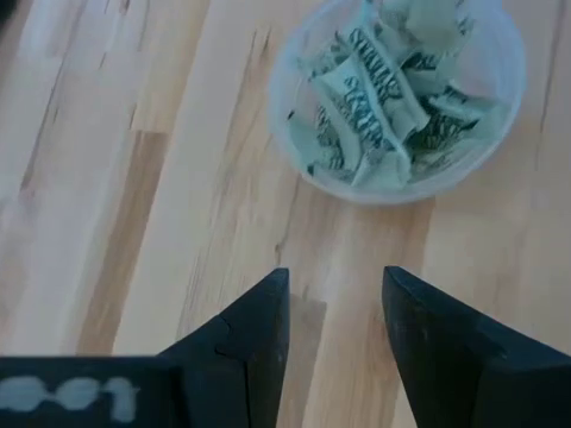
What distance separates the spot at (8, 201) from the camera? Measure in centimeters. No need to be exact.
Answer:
31 cm
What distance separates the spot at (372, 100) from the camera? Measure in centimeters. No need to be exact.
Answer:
14 cm
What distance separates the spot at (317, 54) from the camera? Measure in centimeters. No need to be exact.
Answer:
19 cm
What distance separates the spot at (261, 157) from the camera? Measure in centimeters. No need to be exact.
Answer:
24 cm
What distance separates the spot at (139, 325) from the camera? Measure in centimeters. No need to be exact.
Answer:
24 cm
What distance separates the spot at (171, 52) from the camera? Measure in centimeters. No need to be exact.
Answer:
28 cm
